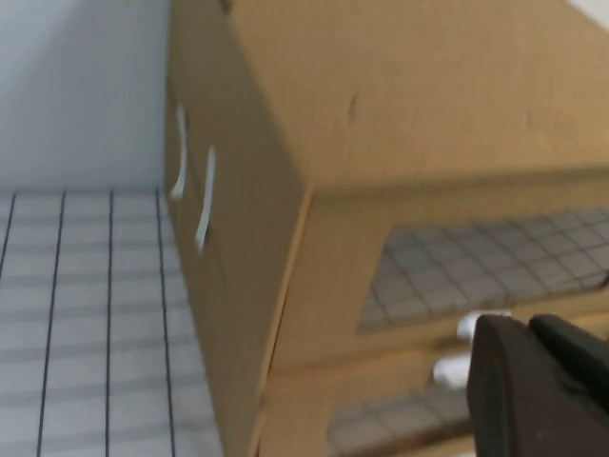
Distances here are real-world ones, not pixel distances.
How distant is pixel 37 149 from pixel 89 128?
6.2 cm

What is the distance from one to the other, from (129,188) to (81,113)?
4.12 inches

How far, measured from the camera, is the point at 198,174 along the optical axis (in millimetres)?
471

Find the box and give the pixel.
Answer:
(400, 106)

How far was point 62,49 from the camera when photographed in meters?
0.55

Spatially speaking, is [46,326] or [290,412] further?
[46,326]

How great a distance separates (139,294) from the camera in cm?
56.4

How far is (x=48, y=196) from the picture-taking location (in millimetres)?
652

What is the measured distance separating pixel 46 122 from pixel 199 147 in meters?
0.23

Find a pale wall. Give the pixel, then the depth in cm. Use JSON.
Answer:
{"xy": [87, 87], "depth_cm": 58.2}

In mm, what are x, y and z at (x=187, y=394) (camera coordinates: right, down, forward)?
(-100, 136, 491)

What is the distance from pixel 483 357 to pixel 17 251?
1.888 ft

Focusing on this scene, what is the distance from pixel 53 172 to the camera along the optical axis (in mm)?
641

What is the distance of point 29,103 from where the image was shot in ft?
1.91

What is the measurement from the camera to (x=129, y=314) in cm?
54.5

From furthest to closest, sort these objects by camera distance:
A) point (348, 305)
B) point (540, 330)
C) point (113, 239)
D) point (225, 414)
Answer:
point (113, 239) → point (225, 414) → point (348, 305) → point (540, 330)

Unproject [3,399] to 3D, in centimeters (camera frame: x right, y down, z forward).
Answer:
(-24.4, 13.3, 46.9)

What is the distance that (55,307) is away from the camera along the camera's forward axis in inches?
21.34

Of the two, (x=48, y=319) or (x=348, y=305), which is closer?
(x=348, y=305)
